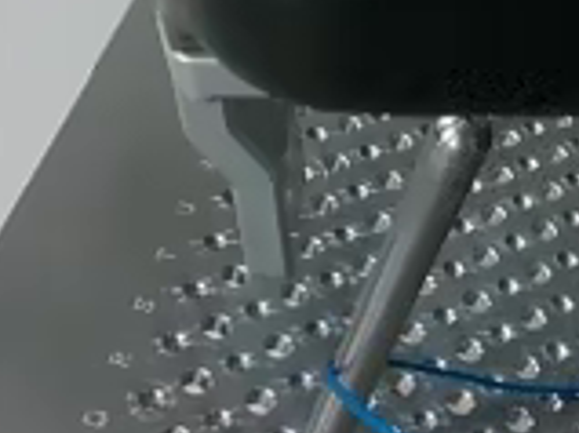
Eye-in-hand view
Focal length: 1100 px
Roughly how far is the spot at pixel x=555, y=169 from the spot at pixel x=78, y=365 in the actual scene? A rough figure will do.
Roughly 19 cm.
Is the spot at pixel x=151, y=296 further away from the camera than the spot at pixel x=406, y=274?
Yes.
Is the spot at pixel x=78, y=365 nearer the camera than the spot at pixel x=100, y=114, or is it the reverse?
The spot at pixel x=78, y=365.
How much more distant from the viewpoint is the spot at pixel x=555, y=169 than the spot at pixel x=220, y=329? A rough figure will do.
Roughly 6 cm.
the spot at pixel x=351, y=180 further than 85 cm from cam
No.
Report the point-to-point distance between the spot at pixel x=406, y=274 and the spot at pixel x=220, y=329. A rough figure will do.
Roughly 13 cm.
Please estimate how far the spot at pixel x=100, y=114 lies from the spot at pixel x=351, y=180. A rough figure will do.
Roughly 9 cm.
